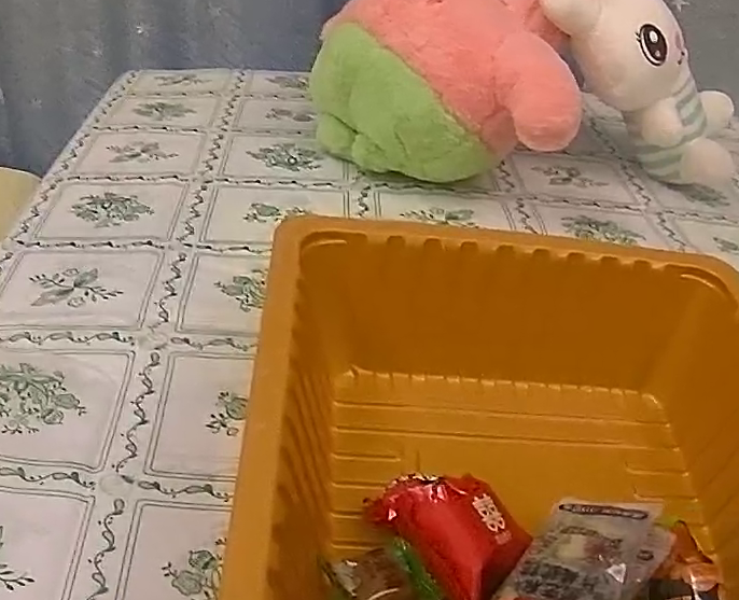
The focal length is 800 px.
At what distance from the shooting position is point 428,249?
0.343 m

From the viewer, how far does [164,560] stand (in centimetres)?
26.7

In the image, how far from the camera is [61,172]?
0.507 meters

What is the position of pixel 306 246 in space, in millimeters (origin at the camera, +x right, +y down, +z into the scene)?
(-26, -23, 334)

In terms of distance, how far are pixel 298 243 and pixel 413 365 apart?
79 millimetres

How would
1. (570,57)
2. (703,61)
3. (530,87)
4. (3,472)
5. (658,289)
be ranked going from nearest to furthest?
(3,472) → (658,289) → (530,87) → (570,57) → (703,61)

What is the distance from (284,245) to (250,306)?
0.074m

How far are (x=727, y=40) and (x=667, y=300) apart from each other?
495mm

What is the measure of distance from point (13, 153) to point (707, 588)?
3.476 ft

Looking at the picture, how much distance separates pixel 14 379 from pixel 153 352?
65 millimetres

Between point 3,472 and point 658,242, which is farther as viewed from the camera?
point 658,242

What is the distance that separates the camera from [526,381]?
1.196ft

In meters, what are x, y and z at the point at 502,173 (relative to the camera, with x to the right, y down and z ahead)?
(0.092, -0.089, 0.552)

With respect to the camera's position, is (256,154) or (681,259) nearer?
(681,259)

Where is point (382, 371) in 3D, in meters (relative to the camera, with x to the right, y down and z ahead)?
(0.006, 0.032, 0.362)

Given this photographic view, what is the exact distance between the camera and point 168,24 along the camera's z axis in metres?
0.880

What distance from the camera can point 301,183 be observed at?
511mm

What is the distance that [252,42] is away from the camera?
0.884m

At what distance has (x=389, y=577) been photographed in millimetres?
251

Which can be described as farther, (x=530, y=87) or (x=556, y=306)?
(x=530, y=87)

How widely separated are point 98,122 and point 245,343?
12.09 inches

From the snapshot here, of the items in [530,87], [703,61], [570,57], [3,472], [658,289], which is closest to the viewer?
[3,472]

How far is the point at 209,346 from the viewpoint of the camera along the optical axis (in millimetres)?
367
